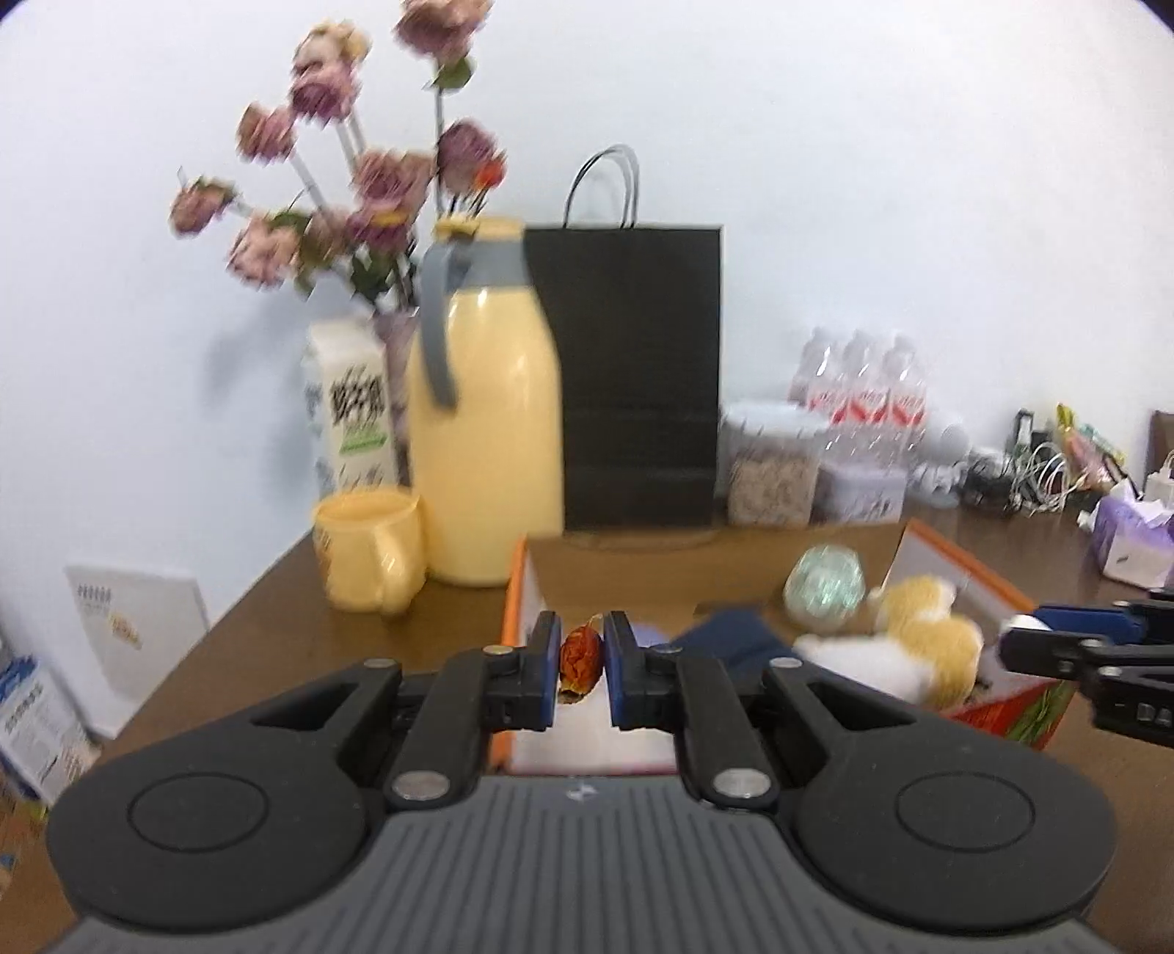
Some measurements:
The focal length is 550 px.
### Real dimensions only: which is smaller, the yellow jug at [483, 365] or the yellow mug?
The yellow mug

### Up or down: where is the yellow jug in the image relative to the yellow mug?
Up

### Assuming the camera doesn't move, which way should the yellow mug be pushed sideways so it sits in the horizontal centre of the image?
Right

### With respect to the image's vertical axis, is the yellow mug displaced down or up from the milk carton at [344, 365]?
Down

